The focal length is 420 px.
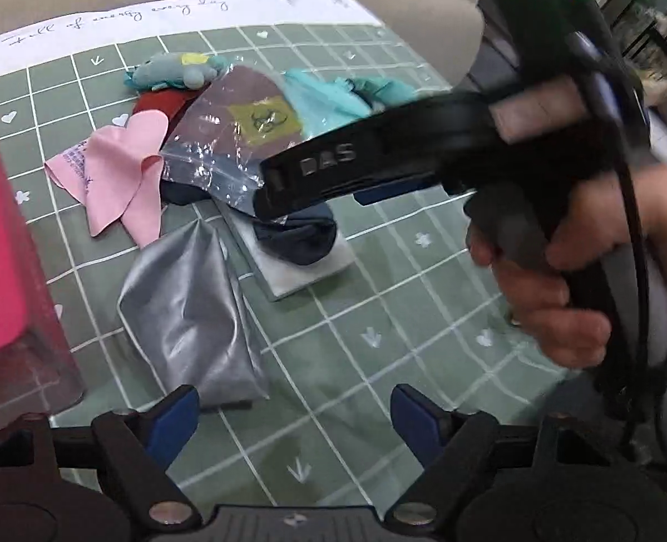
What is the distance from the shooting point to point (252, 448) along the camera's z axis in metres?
0.22

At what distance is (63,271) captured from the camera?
0.724ft

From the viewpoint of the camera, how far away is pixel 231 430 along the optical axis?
0.720ft

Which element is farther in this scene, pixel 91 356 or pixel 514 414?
pixel 514 414

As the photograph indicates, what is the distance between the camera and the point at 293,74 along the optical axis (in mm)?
334

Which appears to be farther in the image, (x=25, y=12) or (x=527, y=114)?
(x=25, y=12)

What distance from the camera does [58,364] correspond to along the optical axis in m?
0.15

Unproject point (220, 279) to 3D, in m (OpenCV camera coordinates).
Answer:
(-0.065, 0.005, 0.231)

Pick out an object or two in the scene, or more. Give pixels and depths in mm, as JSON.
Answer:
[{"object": "dark blue sock", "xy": [297, 239], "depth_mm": 257}, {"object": "silver satin pouch", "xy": [195, 322], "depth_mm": 219}, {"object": "pink cloth", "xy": [123, 172], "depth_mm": 244}, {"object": "small grey-blue plush", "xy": [175, 72], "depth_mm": 286}, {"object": "yellow label", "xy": [265, 119], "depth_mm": 284}, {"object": "green checked cloth", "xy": [348, 345], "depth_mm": 274}]

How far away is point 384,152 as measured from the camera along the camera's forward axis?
0.12m

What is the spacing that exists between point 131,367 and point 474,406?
239 millimetres

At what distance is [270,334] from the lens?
256 millimetres

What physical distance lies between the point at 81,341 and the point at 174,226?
0.328 ft

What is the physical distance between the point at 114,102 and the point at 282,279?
0.703 ft

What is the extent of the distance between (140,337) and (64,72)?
0.28 m

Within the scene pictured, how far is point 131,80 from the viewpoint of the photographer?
295mm

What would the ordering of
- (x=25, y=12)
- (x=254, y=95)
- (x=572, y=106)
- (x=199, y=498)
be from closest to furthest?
(x=572, y=106) < (x=199, y=498) < (x=254, y=95) < (x=25, y=12)

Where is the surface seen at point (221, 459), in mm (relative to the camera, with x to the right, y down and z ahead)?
(-62, 106, 210)
